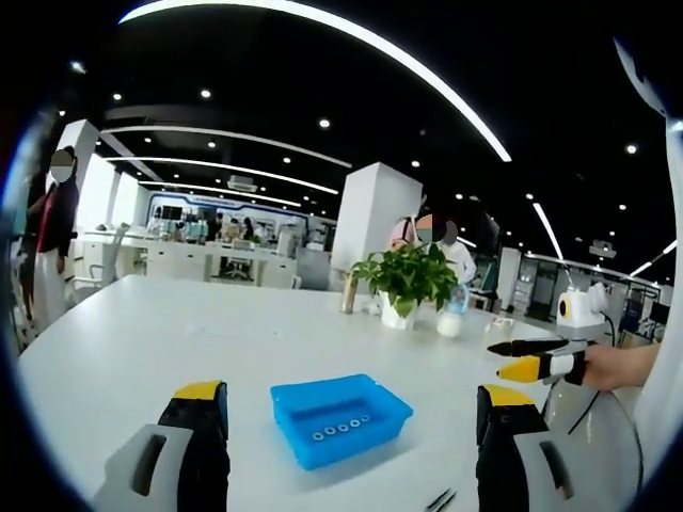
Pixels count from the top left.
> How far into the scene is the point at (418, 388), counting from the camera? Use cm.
Estimated at 42.6 cm.
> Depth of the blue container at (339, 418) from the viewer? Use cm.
It's 30.2 cm away.
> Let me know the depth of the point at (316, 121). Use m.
Somewhere near 2.385 m.
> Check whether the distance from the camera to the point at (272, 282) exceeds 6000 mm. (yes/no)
no
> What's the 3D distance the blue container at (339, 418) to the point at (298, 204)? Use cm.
approx 543.7 cm
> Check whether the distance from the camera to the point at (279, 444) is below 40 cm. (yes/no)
yes
